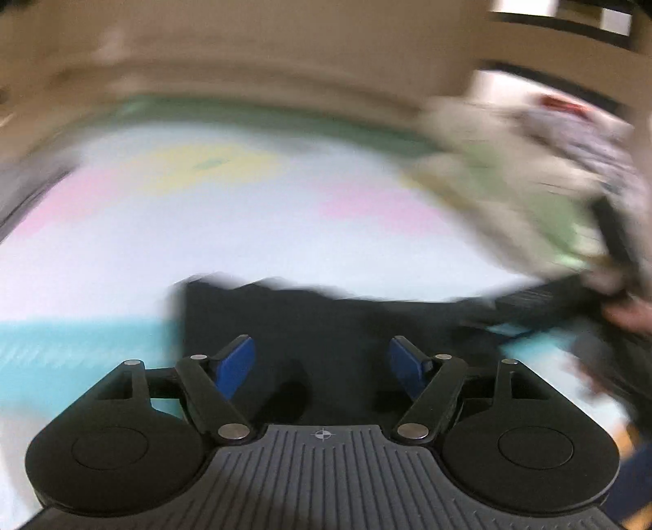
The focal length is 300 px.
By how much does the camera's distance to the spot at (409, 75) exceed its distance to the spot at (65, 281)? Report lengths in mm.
approx. 857 mm
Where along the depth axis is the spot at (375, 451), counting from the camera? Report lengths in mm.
approx. 55 mm
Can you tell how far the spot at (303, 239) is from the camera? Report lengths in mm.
approx. 441 mm
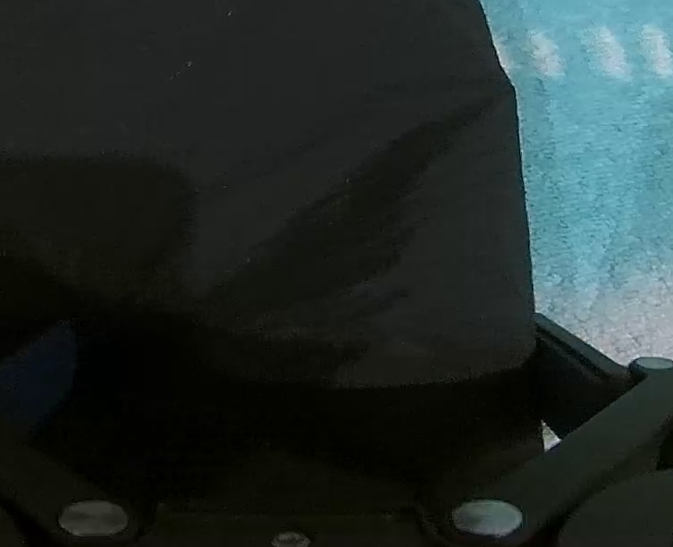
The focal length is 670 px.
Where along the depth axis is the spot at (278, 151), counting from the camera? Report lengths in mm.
approx. 128 mm
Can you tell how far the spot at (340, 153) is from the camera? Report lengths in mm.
approx. 127 mm
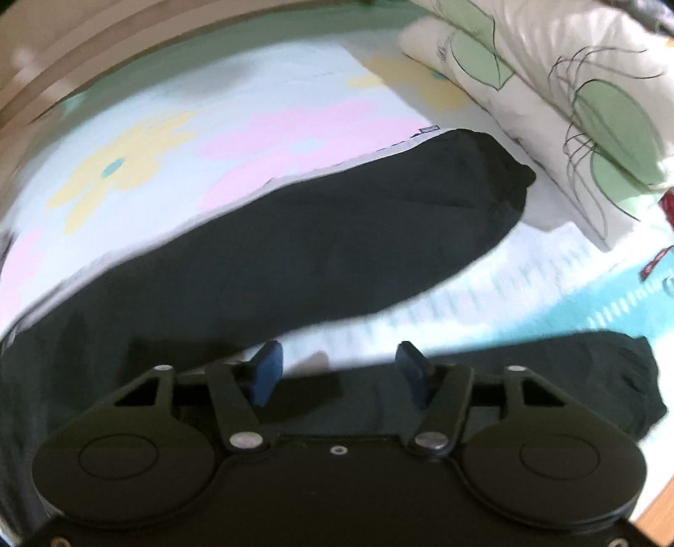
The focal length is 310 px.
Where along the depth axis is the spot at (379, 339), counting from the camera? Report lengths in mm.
approx. 279 mm
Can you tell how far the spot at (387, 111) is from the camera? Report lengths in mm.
approx. 451 mm
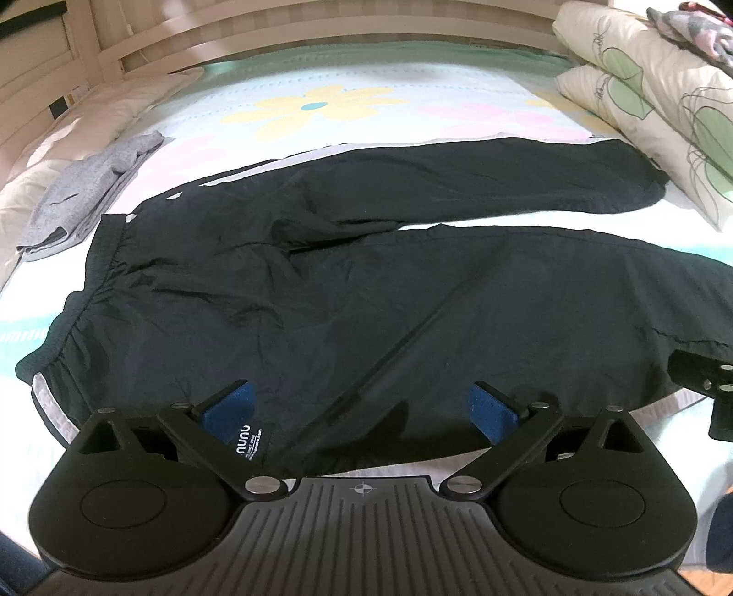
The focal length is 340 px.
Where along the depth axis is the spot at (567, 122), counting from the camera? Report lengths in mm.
approx. 514 mm
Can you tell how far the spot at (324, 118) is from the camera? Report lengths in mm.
approx. 528 mm
